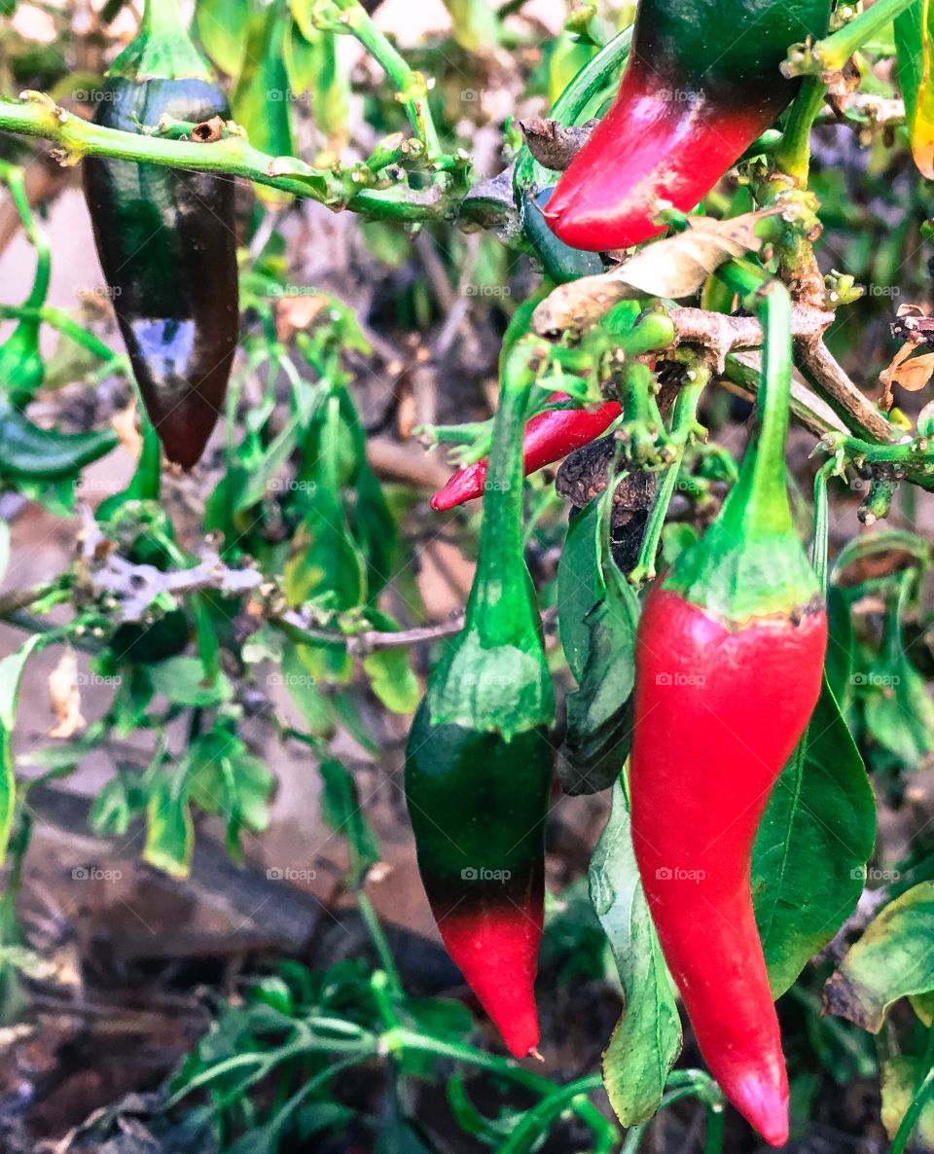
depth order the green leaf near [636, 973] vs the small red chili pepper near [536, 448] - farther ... small red chili pepper
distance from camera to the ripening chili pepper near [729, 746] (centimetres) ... 19.5
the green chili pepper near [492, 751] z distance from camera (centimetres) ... 19.5
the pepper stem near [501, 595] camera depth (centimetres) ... 19.4
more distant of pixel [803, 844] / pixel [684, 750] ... pixel [803, 844]
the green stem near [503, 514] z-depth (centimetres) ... 19.1
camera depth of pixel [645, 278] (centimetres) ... 19.0
